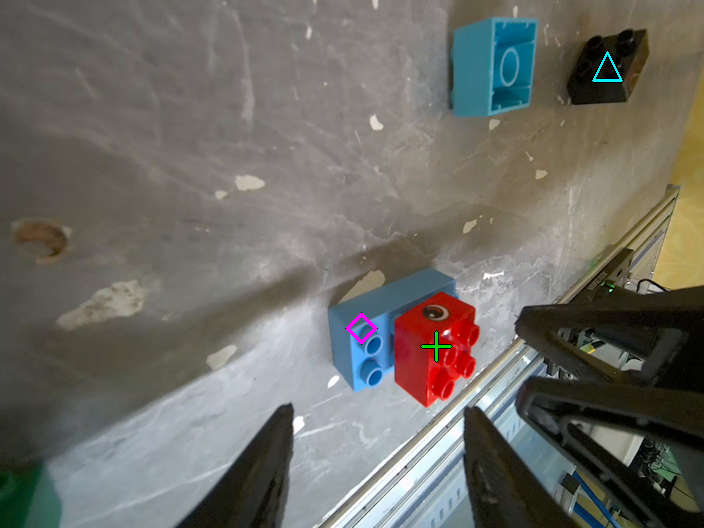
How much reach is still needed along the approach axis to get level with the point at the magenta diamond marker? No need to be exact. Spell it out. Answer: thirty-two millimetres
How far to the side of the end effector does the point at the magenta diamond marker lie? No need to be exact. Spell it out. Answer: left by five millimetres
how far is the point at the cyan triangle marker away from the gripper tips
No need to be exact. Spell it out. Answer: two hundred thirty-two millimetres
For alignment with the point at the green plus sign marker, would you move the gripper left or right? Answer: right
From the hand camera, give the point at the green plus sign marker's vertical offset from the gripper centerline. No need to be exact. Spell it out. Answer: up by eight millimetres
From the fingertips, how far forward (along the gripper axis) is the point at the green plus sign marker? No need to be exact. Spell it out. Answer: twenty-four millimetres
